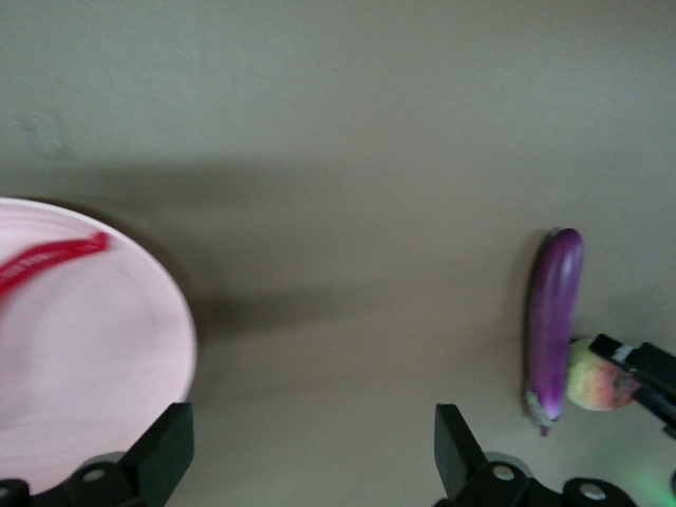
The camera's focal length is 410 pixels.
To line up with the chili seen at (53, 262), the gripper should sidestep left.
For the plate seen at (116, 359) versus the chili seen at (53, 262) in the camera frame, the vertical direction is down.
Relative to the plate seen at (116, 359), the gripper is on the right.
